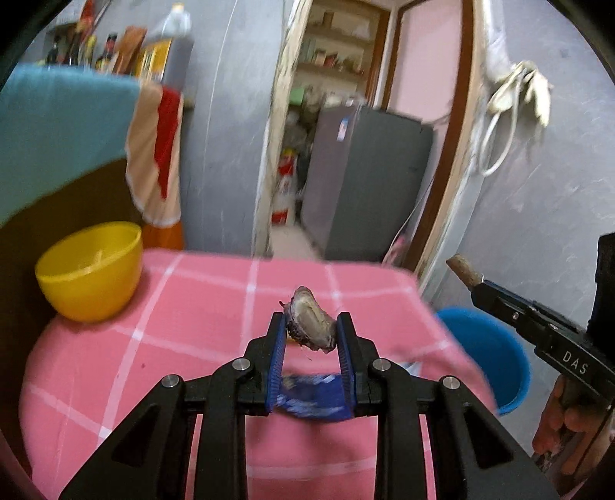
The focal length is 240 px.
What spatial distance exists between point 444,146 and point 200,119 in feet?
2.980

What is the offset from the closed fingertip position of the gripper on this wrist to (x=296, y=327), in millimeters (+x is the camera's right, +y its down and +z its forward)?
(-6, 0, -15)

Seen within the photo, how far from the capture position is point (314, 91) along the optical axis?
1.492 meters

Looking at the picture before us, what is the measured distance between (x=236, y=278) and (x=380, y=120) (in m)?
1.009

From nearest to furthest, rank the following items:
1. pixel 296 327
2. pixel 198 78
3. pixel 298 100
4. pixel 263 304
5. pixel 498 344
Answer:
pixel 296 327, pixel 263 304, pixel 498 344, pixel 198 78, pixel 298 100

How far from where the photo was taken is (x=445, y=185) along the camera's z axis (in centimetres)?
81.1

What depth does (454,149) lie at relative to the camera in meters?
0.739

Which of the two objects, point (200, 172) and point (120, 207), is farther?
point (200, 172)

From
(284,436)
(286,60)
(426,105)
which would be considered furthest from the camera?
(426,105)

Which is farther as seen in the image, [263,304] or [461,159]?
[461,159]

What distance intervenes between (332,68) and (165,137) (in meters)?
1.756

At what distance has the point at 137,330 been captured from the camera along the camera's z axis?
174 millimetres

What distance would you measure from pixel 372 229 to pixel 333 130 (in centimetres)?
56.9

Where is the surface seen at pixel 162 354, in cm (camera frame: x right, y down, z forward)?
(-12.9, 8.3, 16.5)

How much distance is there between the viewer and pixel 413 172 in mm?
1106

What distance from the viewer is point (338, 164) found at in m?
1.069

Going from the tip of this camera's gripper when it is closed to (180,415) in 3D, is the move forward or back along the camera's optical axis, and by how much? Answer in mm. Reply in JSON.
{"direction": "back", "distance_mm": 76}

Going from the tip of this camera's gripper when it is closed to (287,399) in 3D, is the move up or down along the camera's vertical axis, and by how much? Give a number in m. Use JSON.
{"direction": "down", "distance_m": 0.065}

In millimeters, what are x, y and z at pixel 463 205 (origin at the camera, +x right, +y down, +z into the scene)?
(635, -223, 800)

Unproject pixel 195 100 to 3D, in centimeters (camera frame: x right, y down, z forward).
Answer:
(-29.4, -41.0, 45.6)

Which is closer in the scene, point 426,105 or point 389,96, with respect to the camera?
point 426,105

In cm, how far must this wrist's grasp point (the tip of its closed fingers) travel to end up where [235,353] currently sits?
10.6

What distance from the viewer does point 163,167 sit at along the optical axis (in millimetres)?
372

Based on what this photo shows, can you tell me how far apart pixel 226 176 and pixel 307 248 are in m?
0.878

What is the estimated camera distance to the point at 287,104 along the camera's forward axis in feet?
1.800

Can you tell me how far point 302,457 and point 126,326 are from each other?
192 mm

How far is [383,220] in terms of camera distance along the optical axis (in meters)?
1.222
